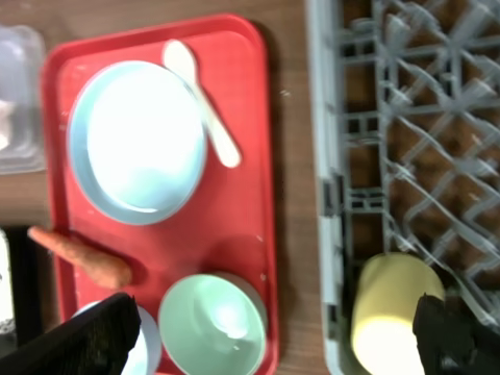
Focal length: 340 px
Does the yellow cup come after or before the image centre in a right-to-left scan?

Before

From the middle of the image, which direction, right or left, should a sideways sweep go so that it reaches the border having never met the yellow cup?

Left

